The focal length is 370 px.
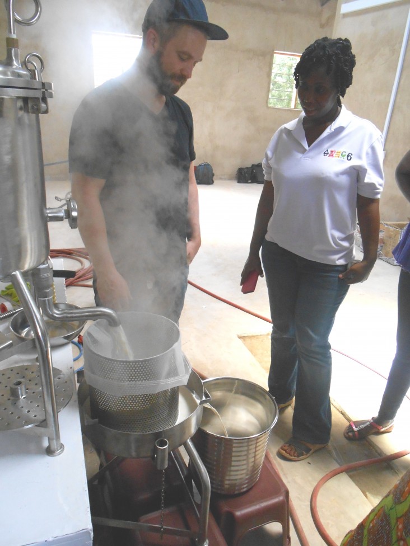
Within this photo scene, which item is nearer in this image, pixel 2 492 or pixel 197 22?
pixel 2 492

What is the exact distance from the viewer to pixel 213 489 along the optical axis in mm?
1181

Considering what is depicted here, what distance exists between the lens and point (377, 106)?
4.61m

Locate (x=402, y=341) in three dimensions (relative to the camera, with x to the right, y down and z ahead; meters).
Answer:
(0.78, 0.27, 1.48)

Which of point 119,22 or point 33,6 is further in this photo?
point 119,22

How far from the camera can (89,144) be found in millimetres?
1096

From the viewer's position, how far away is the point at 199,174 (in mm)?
7359

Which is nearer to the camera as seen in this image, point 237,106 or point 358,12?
point 358,12

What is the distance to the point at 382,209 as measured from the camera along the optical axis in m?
4.78

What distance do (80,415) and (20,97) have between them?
63cm

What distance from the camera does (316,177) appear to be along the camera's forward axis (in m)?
1.31

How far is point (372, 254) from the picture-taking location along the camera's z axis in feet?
4.58

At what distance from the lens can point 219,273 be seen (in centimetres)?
347

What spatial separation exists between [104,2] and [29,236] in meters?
4.21

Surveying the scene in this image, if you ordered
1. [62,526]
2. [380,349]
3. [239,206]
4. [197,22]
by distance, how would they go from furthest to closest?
[239,206] > [380,349] > [197,22] > [62,526]

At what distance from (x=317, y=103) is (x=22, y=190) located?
1.05 meters

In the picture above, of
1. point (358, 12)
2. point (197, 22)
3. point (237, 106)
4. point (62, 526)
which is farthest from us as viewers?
point (237, 106)

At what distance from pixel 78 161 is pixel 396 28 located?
187 inches

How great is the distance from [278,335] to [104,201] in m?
0.97

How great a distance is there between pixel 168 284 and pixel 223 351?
911mm

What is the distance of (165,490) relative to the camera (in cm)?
112

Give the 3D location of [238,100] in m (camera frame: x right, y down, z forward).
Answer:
(0.70, -3.56, 7.71)

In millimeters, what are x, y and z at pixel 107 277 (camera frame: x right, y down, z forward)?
(-305, 13, 1167)
